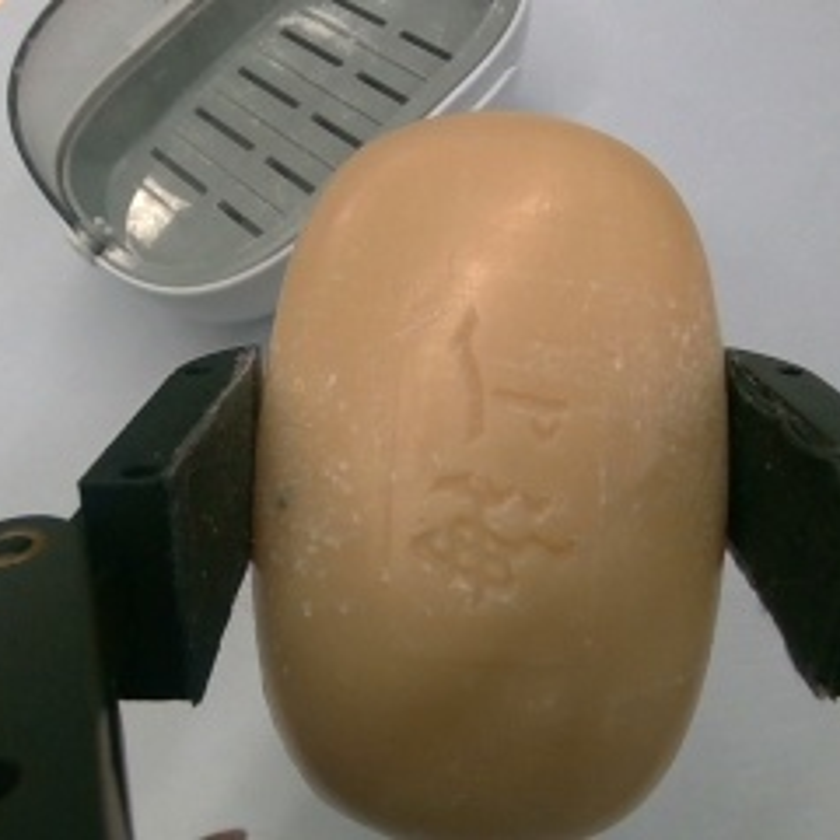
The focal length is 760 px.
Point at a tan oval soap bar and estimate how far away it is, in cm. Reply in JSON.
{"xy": [491, 446], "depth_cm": 8.2}
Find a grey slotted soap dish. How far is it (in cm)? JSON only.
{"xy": [197, 103], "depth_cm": 20.2}
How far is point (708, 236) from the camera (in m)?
0.223
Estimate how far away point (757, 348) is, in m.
0.214
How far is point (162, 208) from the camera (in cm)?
18.6
